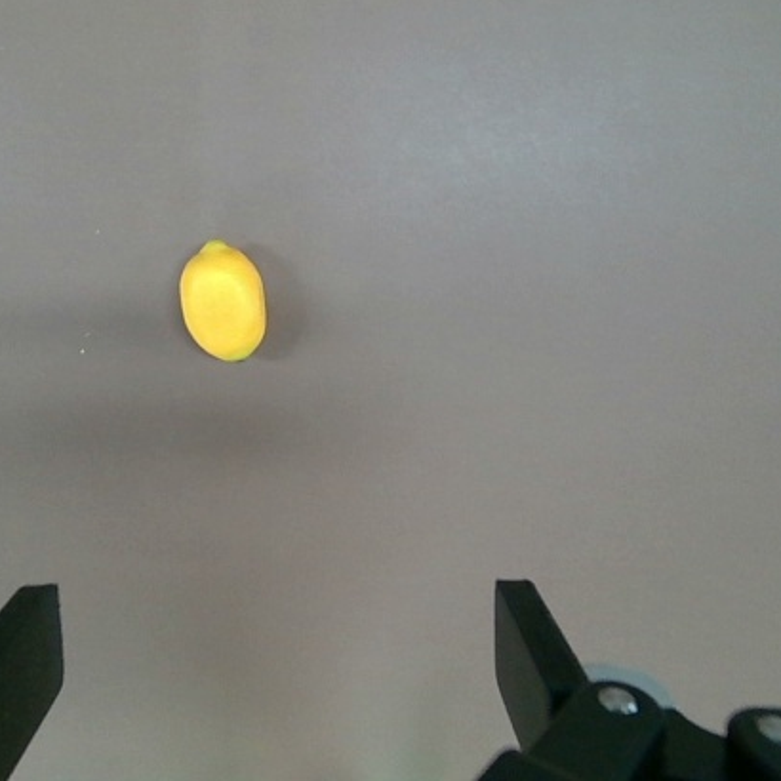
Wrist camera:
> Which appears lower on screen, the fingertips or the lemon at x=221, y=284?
the fingertips
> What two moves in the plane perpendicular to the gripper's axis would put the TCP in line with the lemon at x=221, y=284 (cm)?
6.2 centimetres to the left and 4.7 centimetres up
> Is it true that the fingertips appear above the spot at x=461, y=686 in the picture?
yes
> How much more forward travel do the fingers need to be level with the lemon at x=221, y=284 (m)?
0.381 metres
